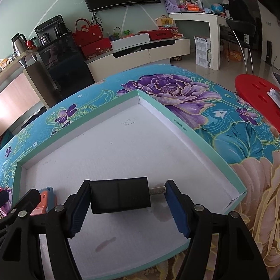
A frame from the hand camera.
Which object has the greater depth, pixel 101,45 or pixel 109,119? Tell me briefly.
My answer is pixel 101,45.
Camera-wise, the black charger @ 121,195 or pixel 97,52, which is closer? Tell me briefly.
The black charger @ 121,195 is nearer.
Ranking pixel 183,177 and pixel 126,58 by distance from the camera, which comes out farther? Tell me briefly.
The more distant is pixel 126,58.
